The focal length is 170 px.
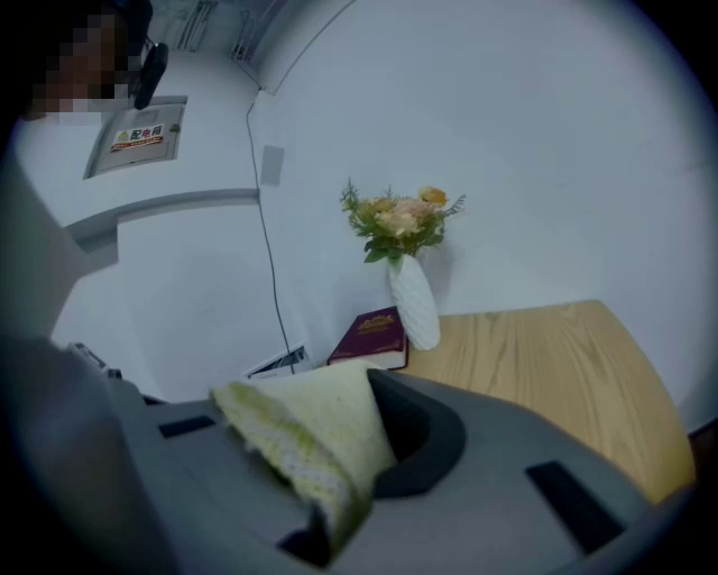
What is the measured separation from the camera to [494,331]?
0.28 m

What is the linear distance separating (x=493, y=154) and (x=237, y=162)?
3.311 feet

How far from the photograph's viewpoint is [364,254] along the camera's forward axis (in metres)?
0.53

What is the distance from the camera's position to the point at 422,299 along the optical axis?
29.0 cm

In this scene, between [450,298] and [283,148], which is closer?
[450,298]

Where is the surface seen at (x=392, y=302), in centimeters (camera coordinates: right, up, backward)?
(7.7, -4.9, -51.8)

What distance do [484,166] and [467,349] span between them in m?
0.37

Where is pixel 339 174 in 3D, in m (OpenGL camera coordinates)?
(-0.093, 0.376, -0.501)

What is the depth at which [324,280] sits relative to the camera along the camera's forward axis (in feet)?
2.27

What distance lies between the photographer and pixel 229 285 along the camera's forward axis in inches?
23.24

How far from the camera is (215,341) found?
516mm

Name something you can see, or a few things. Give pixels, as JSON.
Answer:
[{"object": "cloth", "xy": [316, 441]}]

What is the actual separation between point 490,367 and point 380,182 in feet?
1.61

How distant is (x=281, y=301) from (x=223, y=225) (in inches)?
17.30

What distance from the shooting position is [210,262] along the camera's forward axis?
1.774 ft

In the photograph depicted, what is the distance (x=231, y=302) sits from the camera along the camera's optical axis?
589 millimetres

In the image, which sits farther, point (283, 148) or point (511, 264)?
point (283, 148)

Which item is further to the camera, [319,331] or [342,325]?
[319,331]
